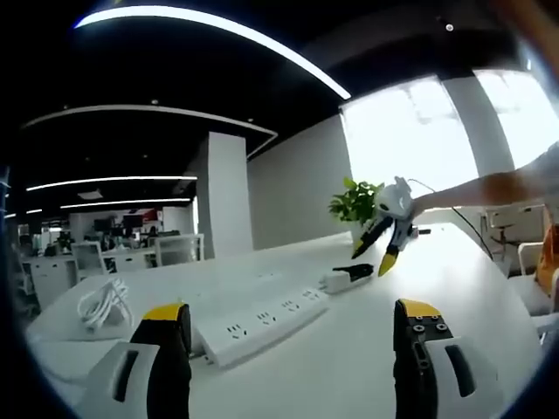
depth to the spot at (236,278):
514 mm
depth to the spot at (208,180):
3210 mm
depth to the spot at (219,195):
3346 mm
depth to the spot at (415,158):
1783 mm
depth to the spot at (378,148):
2146 mm
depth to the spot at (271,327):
199 mm
